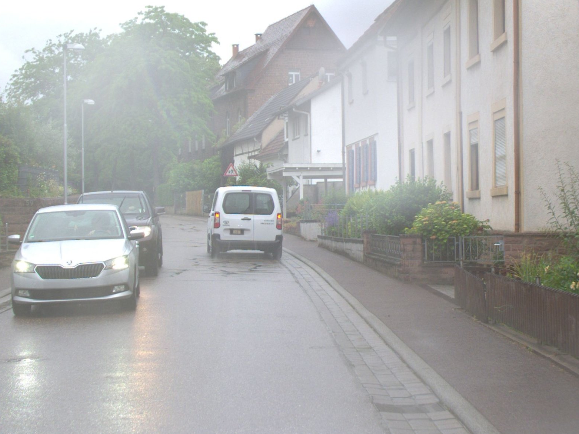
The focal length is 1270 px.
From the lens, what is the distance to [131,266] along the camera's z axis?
55.4 ft

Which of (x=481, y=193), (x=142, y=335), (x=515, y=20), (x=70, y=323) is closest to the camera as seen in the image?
(x=142, y=335)

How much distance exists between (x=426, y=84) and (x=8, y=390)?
25.7 m

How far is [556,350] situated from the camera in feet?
39.5

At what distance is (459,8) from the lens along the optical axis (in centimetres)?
2910

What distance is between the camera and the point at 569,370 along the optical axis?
10651 mm

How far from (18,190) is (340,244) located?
9.17m

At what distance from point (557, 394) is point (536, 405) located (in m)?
0.57

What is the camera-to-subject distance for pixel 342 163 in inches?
2067

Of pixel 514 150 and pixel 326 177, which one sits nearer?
pixel 514 150

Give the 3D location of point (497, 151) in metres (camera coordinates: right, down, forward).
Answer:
(3.97, -1.24, 24.30)

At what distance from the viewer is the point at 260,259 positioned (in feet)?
101

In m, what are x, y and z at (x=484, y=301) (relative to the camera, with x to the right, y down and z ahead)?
(2.32, 1.00, 15.17)

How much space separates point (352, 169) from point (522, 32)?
30872mm

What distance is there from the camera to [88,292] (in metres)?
16.7

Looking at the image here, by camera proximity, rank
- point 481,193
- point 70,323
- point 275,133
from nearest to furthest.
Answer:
point 70,323, point 481,193, point 275,133

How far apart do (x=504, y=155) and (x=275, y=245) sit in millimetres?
8426

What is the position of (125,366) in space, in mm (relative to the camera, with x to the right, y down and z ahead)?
(-1482, 1344, 11465)

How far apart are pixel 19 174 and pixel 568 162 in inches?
777

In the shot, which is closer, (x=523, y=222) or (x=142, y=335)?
(x=142, y=335)

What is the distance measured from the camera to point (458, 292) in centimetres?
1970

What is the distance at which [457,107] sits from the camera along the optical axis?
29417mm

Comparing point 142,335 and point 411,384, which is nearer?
point 411,384
